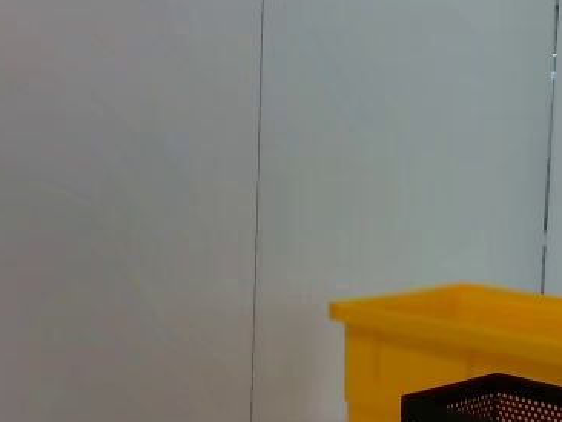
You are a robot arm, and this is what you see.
How far does point <74, 39> lie from the point of view of this shot? [centimeters] Leave out the unit.
52.9
What depth does the camera see point <252, 134> at? [centimeters] Leave out the unit.
63.8
Say the depth of point <446, 389>. [centimeters] Leave out the unit.
41.2
Give the depth of point <238, 284> relative to the camera. [centimeters] Leave out the unit.
64.0
How far back from the lens is point <395, 356>? [centimeters] Leave out the unit.
53.3
the depth at point <435, 5>? [centimeters] Leave out the unit.
77.9
From the camera, how far is point <174, 339>? [centimeters] Leave out the unit.
60.1
